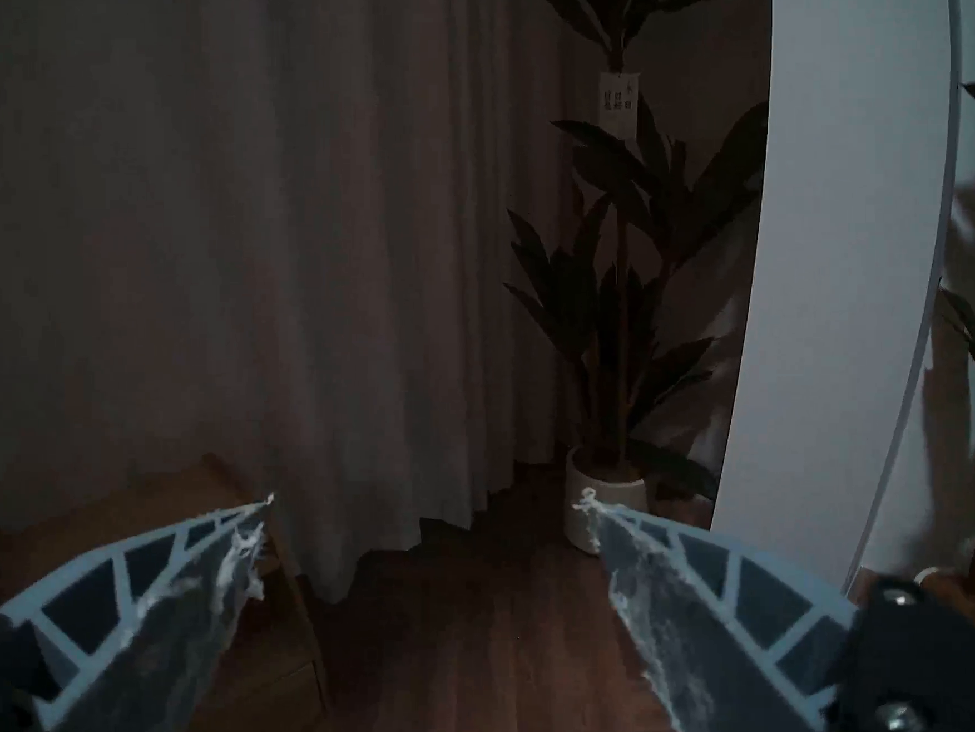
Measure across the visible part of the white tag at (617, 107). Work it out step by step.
Actual size ≈ 11.9 cm
Endpoints: (616, 136), (619, 73)
Apparent size = √((619 − 616)² + (136 − 73)²) = 63 px
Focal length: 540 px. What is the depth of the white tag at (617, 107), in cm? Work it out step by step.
Depth = focal length × actual size ÷ apparent size = 540 × 11.9 ÷ 63 = 102.0 cm
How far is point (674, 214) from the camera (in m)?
1.07
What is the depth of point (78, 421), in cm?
83.0
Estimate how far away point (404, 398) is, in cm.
120.9
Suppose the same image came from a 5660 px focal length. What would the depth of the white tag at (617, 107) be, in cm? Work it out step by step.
Depth = focal length × actual size ÷ apparent size = 5660 × 11.9 ÷ 63 = 1069.1 cm
